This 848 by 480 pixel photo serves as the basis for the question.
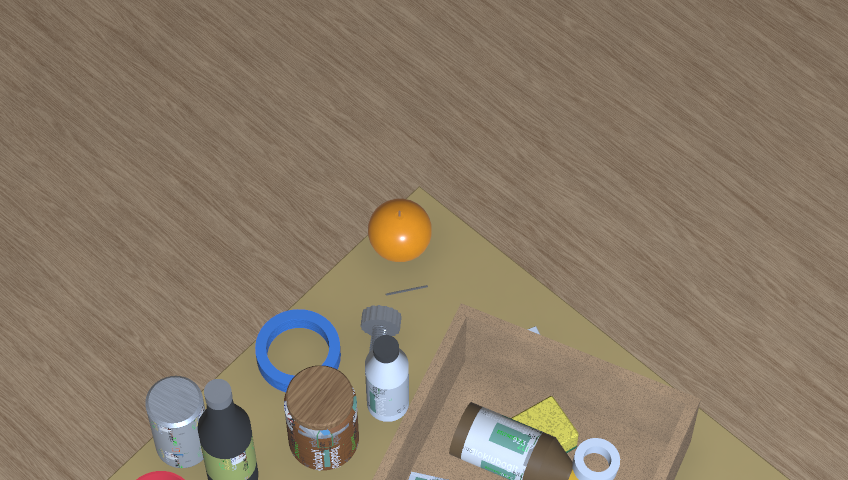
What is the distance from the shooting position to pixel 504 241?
12.126 feet

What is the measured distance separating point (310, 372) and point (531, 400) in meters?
0.287

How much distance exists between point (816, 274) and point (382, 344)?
117.7 centimetres

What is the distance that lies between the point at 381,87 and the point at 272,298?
421 mm

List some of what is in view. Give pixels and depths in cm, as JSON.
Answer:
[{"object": "bolt", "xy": [380, 322], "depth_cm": 283.0}]

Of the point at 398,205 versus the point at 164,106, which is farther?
the point at 164,106

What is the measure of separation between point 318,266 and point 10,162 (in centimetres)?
53.2

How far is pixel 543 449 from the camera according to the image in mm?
2678

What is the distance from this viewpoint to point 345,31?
3.889 meters

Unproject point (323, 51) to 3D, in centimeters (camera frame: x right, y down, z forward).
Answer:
(-16.5, -31.0, 387.0)

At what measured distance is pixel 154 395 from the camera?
8.836 ft

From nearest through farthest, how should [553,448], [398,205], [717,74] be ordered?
[553,448], [398,205], [717,74]

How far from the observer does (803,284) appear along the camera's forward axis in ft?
12.001

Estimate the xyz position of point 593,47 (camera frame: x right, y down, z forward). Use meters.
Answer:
(0.279, -0.316, 3.873)

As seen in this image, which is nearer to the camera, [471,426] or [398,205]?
[471,426]

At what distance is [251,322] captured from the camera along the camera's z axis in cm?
362.8

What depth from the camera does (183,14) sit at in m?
3.906

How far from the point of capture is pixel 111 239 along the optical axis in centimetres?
369.9
